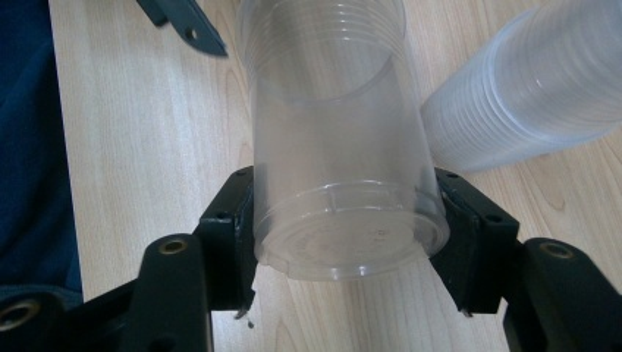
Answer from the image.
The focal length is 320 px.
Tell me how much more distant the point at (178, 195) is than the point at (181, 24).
132 mm
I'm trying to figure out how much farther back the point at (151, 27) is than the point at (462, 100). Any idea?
65 mm
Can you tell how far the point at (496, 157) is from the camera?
185 mm
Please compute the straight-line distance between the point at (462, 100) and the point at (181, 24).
151 mm
